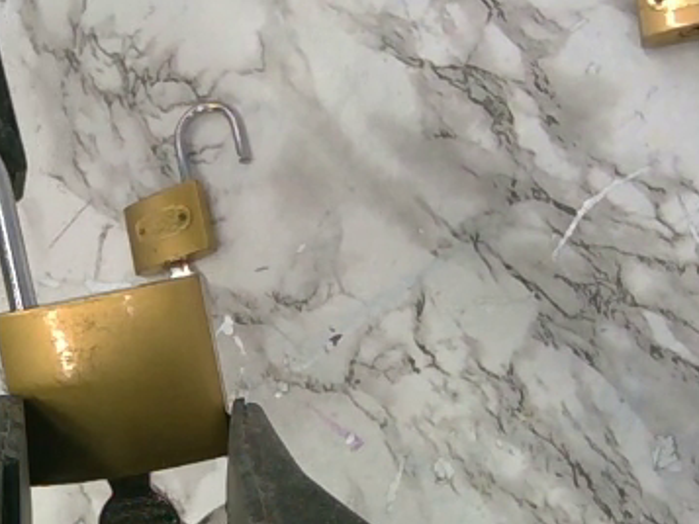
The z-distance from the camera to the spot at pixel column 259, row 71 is 14.2 in.
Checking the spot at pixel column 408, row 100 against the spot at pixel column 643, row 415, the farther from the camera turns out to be the spot at pixel column 408, row 100.
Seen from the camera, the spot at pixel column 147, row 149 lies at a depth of 14.7 in.
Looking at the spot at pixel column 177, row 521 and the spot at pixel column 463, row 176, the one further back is the spot at pixel column 463, row 176.
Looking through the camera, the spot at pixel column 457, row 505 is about 11.9 in away.
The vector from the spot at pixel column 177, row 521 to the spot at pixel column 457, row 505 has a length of 7.0 in.
